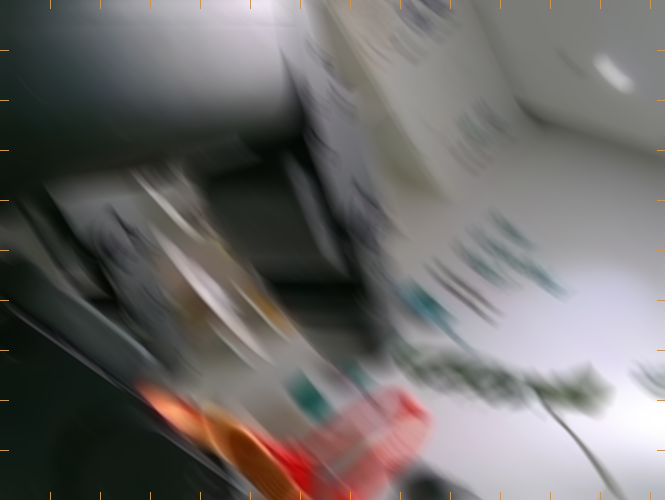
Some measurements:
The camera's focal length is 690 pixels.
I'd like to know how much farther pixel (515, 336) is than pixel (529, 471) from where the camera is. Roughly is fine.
I'd say 0.5m.
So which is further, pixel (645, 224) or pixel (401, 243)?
That would be pixel (401, 243).
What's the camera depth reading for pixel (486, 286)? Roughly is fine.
3.7m, roughly.
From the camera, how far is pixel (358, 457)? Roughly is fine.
Depth: 3.0m.
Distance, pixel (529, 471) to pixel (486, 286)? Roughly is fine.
Best guess: 1.1m.
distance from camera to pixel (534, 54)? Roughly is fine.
Somewhere near 3.9m.
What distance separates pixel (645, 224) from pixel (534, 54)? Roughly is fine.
Around 1.1m.
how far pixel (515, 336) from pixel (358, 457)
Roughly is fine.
It's about 1.0m.
